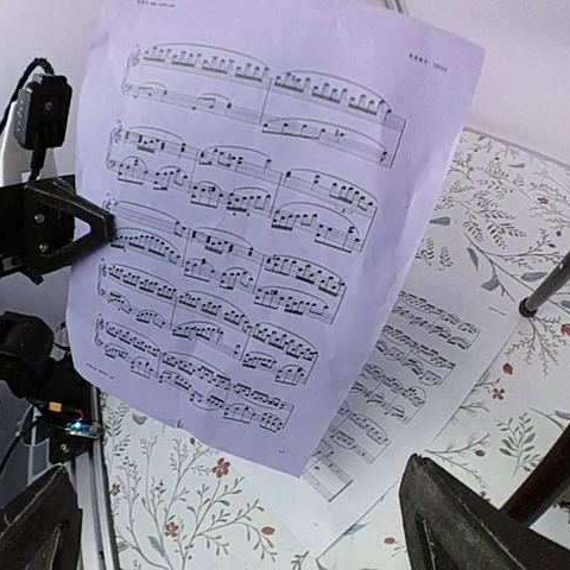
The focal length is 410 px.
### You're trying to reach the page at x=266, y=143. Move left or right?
Right, no doubt.

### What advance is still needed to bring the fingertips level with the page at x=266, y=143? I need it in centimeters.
Something like 13 centimeters.

